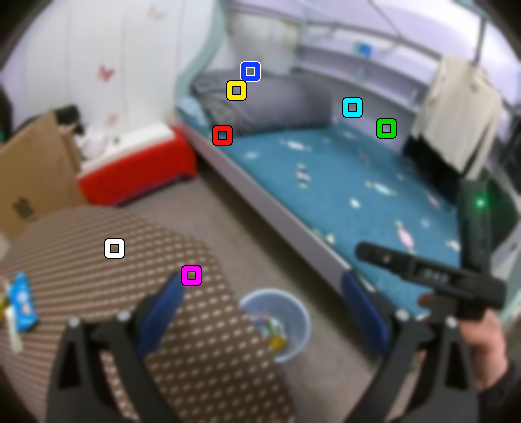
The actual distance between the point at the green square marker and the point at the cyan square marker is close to 0.35 m.
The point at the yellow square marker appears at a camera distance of 0.95 m.
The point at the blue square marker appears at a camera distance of 1.23 m.
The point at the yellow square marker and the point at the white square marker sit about 1.06 m from each other.
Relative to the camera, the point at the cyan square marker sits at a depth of 1.38 m.
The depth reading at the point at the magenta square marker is 0.19 m.
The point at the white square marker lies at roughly 0.19 m from the camera.
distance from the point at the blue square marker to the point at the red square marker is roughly 0.71 m
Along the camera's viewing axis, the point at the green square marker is 1.22 m out.
